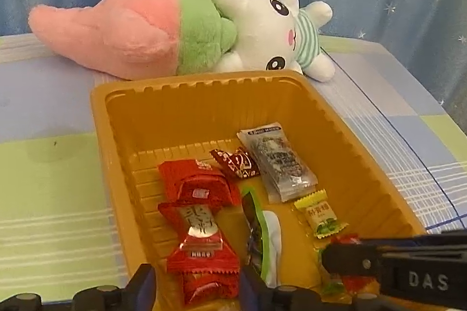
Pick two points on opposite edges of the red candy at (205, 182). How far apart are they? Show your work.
Actual size ~ 6.0 cm
Edges: (161, 178), (233, 185)
Size in pixels = sqrt((233 - 161)**2 + (185 - 178)**2) = 72 px
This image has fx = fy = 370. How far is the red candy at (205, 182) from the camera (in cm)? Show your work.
Depth = focal length * actual size / size in pixels = 370 * 6.0 / 72 = 30.8 cm
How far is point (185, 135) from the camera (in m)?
0.351
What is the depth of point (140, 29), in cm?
31.4
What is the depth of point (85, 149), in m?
0.345
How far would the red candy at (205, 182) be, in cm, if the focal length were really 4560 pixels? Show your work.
Depth = focal length * actual size / size in pixels = 4560 * 6.0 / 72 = 380.0 cm
